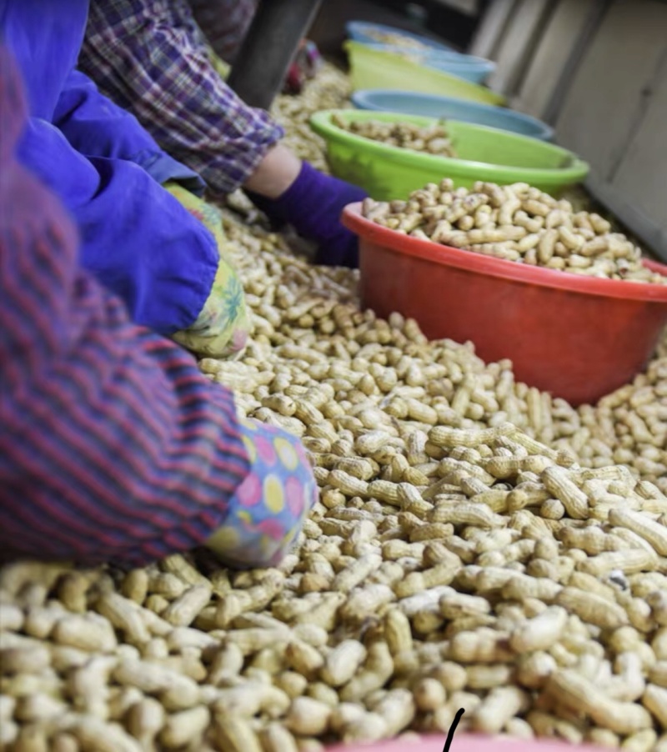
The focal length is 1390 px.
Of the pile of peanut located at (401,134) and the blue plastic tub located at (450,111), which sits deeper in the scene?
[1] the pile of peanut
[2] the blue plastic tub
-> 2
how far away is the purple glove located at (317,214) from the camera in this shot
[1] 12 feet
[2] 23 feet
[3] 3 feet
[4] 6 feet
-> 4
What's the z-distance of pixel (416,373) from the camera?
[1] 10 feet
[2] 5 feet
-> 2
